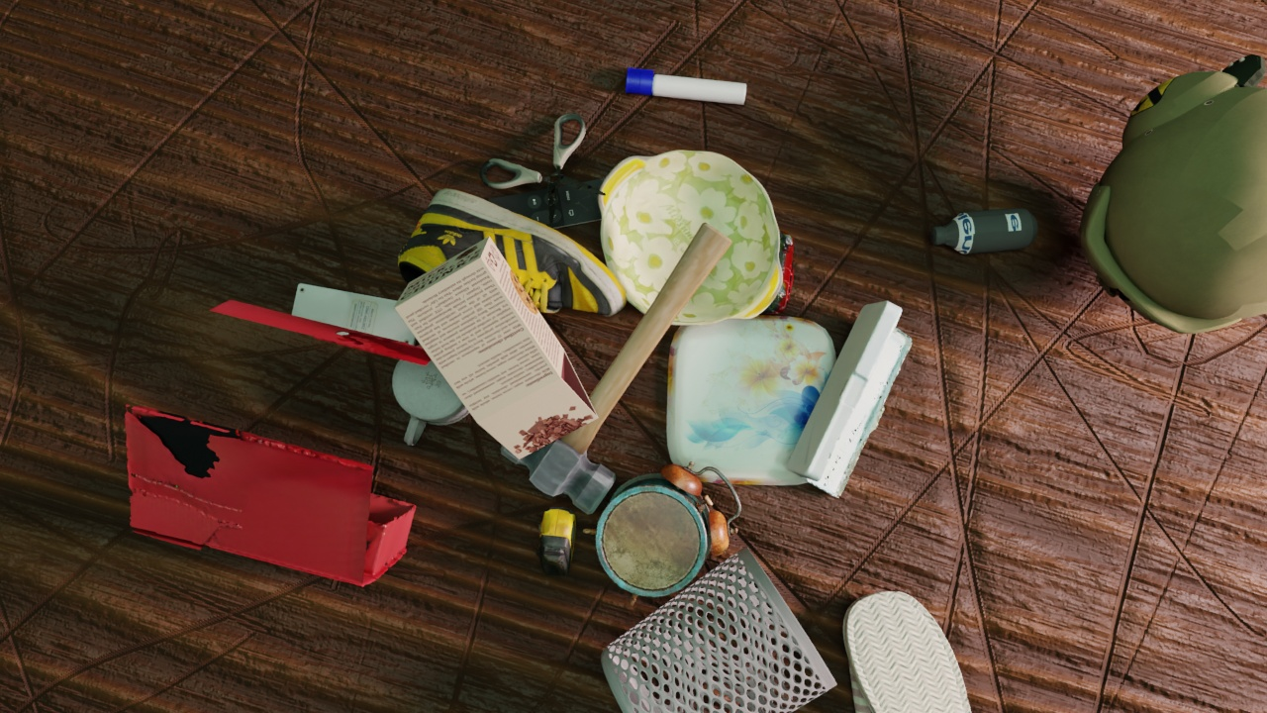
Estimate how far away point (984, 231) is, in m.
0.977
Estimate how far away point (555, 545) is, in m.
0.930
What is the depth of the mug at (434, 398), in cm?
95.6
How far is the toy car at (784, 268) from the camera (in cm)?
99.1
